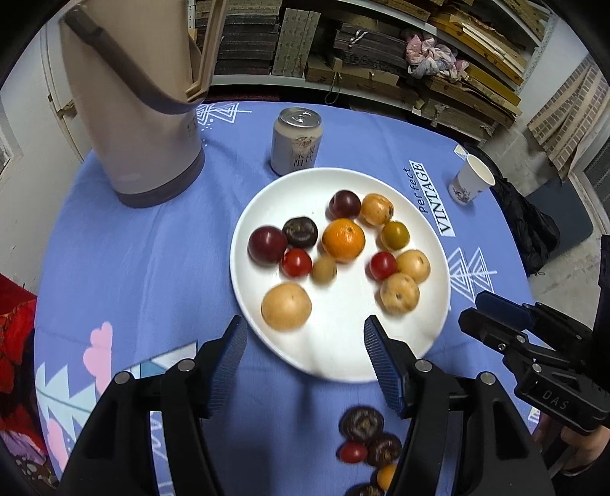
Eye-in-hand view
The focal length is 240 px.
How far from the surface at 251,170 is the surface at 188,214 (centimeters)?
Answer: 11.0
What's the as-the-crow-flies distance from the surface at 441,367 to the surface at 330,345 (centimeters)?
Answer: 15.3
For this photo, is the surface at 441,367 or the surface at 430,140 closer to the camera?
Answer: surface at 441,367
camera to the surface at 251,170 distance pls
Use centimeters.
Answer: 31.4
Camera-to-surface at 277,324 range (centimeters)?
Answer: 20.3
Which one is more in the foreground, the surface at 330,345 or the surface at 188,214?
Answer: surface at 330,345
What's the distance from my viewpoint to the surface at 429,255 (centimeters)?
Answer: 27.8
